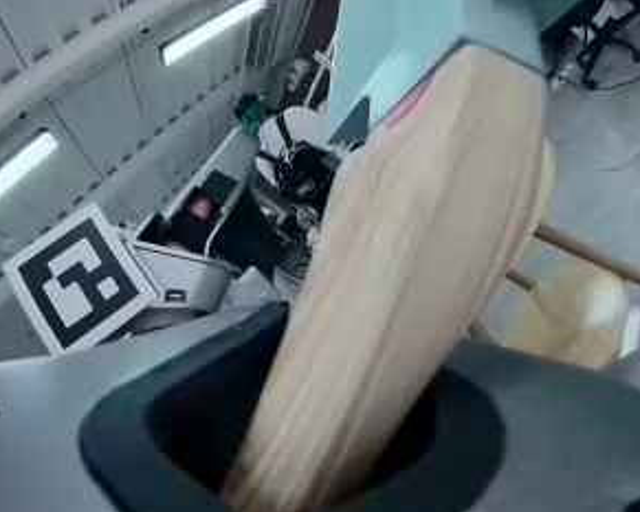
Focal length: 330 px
(1) Ranking the spot at (572, 205) and the spot at (188, 42) by distance from the camera, which comes out farther?
Solution: the spot at (188, 42)
(2) how far away is the spot at (135, 36) from the camera in this shot
Solution: about 6.8 ft
(3) Find the distance between the spot at (194, 104) and the camera.
Solution: about 12.5 ft
(4) how far apart the spot at (16, 18) and the spot at (194, 104)
Solution: about 9.1 ft
(5) Find the distance between the spot at (42, 326) and the spot at (135, 36).
Solution: about 9.7 ft
(6) Which one is more in the foreground, the spot at (42, 326) or the spot at (146, 56)?
Solution: the spot at (42, 326)
